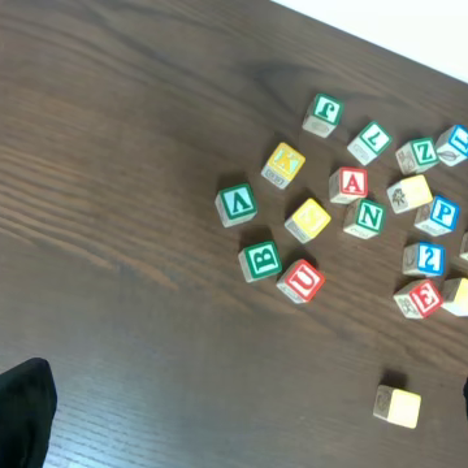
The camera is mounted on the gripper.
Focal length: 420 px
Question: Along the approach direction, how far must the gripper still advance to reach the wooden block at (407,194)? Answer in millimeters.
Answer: About 347 mm.

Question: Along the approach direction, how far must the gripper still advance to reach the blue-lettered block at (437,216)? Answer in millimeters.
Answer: About 338 mm.

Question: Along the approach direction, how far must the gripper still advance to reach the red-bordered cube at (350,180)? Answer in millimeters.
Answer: About 342 mm.

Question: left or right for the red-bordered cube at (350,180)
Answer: Right, no doubt.

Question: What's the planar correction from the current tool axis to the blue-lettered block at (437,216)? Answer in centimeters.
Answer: Go 19.1 cm to the right and 10.7 cm down.

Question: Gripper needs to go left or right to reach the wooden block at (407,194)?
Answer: Right, I think.

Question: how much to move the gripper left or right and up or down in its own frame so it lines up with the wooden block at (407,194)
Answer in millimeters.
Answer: In the tool frame, pointing the fingers straight at the wooden block at (407,194) calls for a shift of 159 mm to the right and 85 mm down.

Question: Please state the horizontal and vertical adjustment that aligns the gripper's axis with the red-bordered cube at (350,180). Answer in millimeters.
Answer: Aligning the claw with the red-bordered cube at (350,180) in the gripper's own frame takes 95 mm to the right and 68 mm down.

